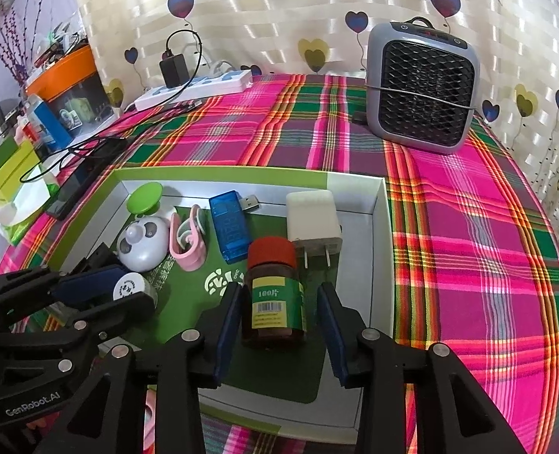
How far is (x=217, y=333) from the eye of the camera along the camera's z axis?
7.9 cm

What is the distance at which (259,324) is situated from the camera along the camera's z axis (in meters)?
0.10

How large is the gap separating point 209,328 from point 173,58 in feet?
1.58

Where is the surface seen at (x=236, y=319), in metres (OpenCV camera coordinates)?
(-0.019, 0.040, 0.099)

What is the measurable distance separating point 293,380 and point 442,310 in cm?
9.8

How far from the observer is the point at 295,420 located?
0.09 meters

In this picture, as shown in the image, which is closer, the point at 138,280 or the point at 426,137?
the point at 138,280

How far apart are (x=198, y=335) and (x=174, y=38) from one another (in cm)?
58.2

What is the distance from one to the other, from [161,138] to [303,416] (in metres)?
0.34

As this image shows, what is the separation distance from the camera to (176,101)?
393 millimetres

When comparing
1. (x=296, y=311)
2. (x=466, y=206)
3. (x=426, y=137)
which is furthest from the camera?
(x=426, y=137)

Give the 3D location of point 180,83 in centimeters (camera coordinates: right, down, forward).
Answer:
(-19.6, -28.5, 38.8)

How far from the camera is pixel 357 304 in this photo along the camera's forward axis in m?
0.13

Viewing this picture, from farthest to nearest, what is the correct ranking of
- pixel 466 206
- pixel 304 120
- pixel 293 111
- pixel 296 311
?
pixel 293 111 → pixel 304 120 → pixel 466 206 → pixel 296 311

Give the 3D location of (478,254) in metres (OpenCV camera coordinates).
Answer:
(0.149, 0.020, 0.135)

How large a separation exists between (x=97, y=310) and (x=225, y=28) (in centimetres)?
50.9

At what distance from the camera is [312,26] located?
32.8 cm

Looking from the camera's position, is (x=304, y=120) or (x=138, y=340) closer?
(x=138, y=340)

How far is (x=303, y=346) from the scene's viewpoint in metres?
0.12

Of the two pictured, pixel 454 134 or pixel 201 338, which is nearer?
pixel 201 338

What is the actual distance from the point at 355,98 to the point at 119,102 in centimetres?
51.3

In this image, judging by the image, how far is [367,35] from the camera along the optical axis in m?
0.31

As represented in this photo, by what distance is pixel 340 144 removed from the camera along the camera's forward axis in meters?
0.23
